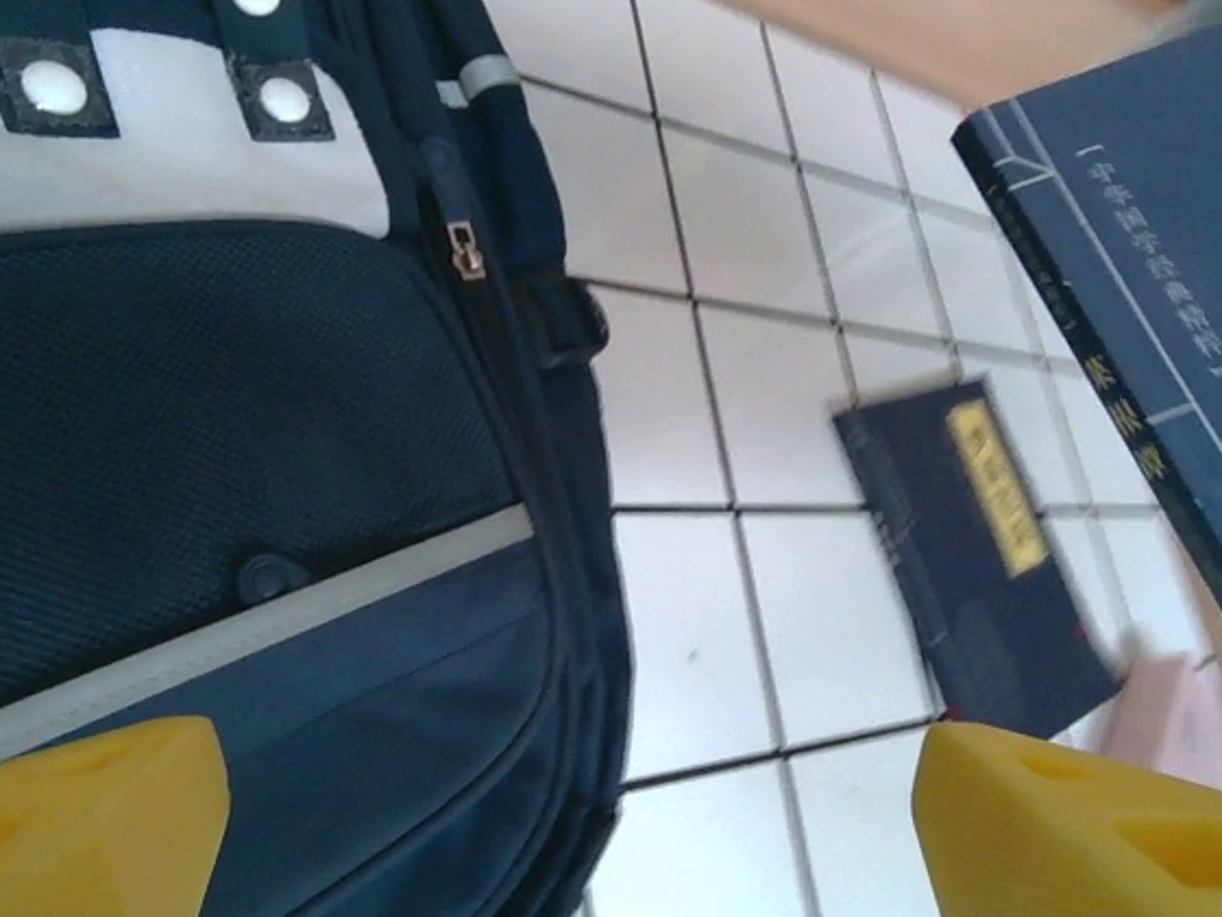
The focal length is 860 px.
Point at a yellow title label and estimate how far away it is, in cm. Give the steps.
Pixel: (1003, 495)
Edge pixels: (963, 403), (1031, 568)
Apparent size = √((1031 − 963)² + (568 − 403)²) = 178 px
True size ≈ 9.5 cm
Distance = focal length × true size ÷ apparent size = 860 × 9.5 ÷ 178 = 45.9 cm
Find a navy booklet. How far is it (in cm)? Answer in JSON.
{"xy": [1011, 658], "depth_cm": 42.6}
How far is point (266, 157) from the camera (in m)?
0.24
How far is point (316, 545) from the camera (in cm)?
20.5
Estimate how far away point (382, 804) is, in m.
0.20
